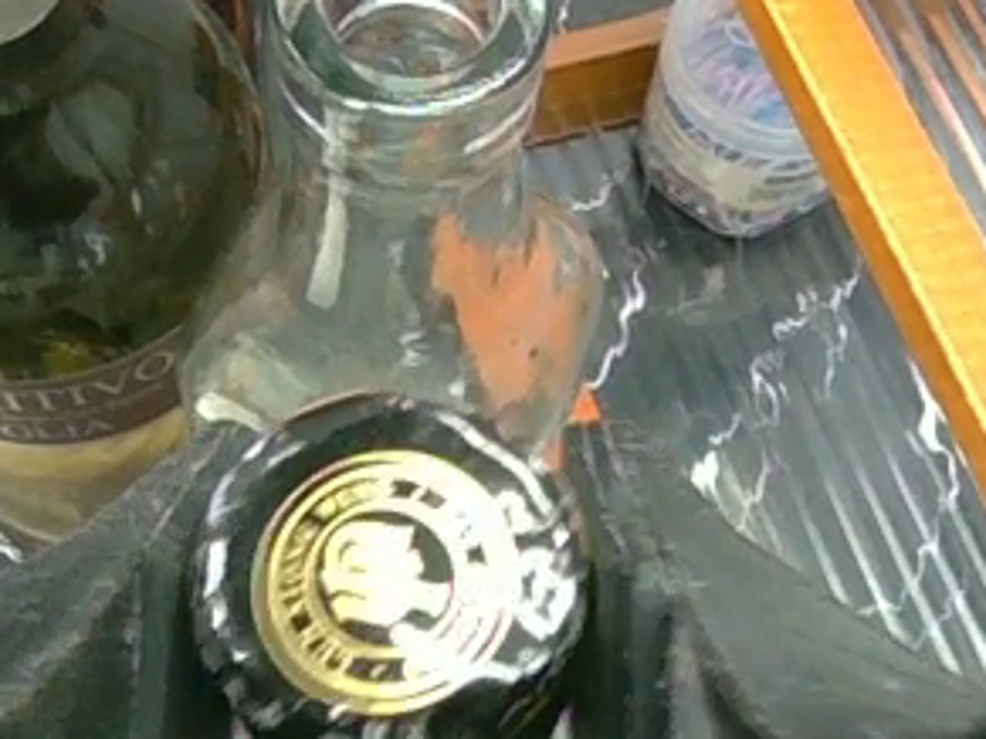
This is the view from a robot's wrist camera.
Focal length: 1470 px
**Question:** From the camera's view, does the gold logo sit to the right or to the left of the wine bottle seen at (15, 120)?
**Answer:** right

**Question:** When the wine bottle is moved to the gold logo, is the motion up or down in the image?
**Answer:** down

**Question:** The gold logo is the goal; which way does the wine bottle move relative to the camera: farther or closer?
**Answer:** closer

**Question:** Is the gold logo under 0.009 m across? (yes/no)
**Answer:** no

